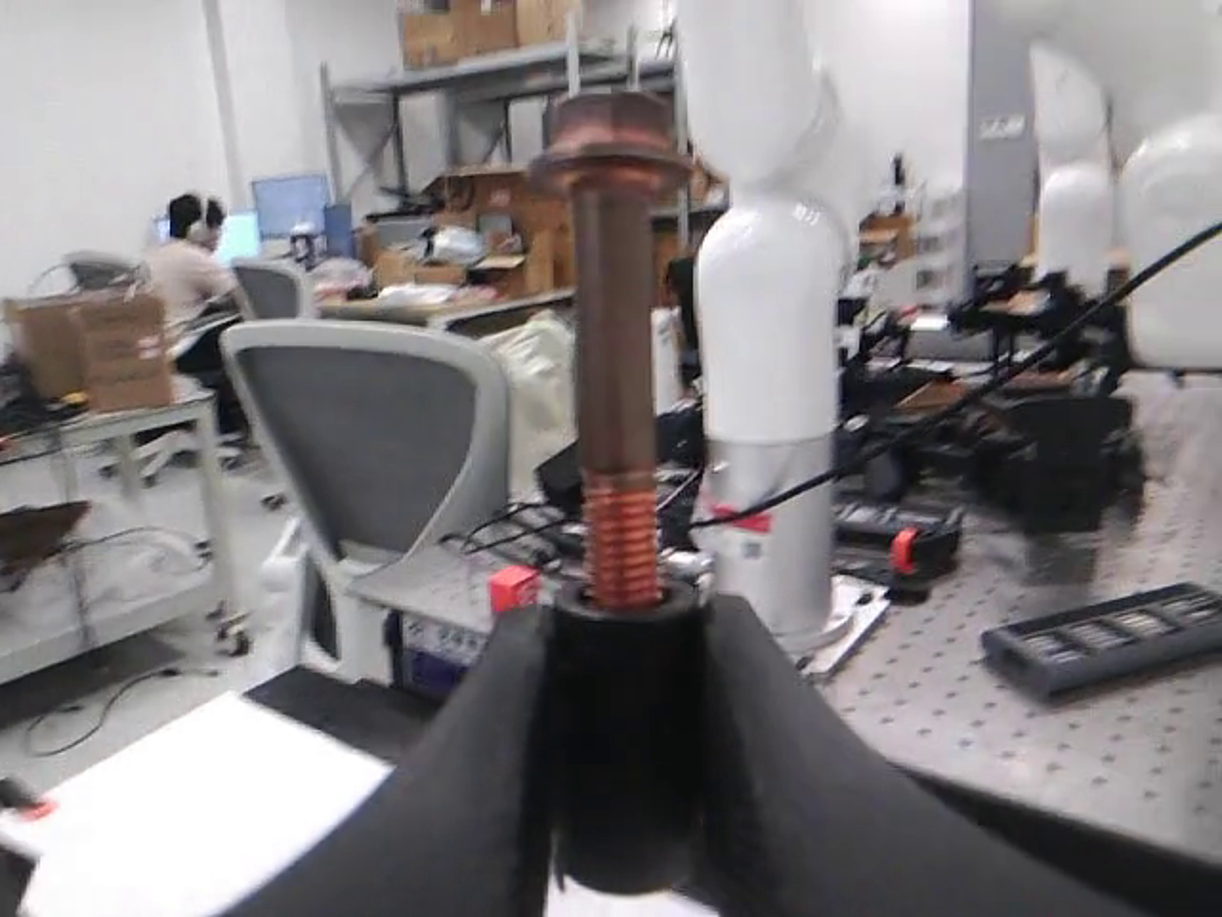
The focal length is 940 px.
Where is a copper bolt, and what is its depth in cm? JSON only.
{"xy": [615, 325], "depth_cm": 10.2}
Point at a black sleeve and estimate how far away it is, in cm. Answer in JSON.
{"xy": [623, 822], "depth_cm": 10.2}
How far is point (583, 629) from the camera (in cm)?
10.2
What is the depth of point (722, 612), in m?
0.11
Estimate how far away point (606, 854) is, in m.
0.10
